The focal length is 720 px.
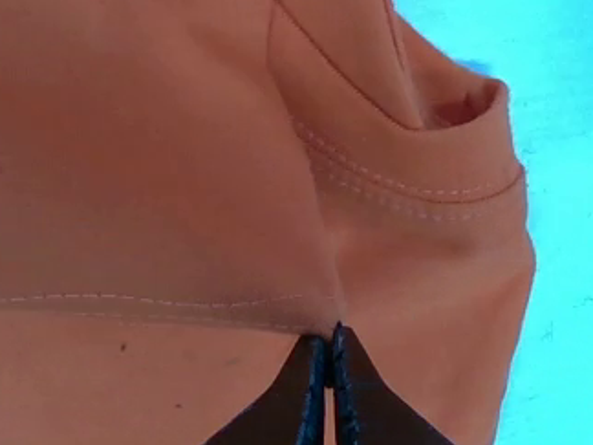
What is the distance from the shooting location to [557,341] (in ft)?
0.701

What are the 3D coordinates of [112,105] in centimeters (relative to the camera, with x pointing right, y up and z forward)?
(-3.9, 2.5, 15.8)

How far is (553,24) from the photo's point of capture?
0.171m

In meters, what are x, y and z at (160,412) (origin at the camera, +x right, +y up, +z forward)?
(-0.037, -0.052, 0.196)

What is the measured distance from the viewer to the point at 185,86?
0.512ft

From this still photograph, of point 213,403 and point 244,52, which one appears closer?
point 244,52

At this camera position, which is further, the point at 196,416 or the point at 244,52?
the point at 196,416

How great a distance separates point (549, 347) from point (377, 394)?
128 mm

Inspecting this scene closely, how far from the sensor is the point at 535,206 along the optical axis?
19.2 centimetres

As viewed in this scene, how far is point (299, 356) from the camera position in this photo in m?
0.127

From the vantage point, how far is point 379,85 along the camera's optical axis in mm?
149

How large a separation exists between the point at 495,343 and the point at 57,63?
126 millimetres

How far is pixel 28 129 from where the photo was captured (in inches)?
6.25

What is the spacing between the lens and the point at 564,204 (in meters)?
0.193

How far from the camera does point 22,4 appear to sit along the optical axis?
14.8cm

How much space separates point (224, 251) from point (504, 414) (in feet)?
0.371

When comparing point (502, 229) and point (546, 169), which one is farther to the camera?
point (546, 169)

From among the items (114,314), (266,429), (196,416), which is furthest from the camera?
(196,416)

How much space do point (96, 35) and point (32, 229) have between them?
0.046 meters

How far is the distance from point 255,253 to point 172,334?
3.5 cm

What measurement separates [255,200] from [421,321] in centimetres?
5.3

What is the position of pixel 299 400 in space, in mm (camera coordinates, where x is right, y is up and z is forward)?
(0, -26, 104)

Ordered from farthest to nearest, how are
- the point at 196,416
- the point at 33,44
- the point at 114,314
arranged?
the point at 196,416 → the point at 114,314 → the point at 33,44
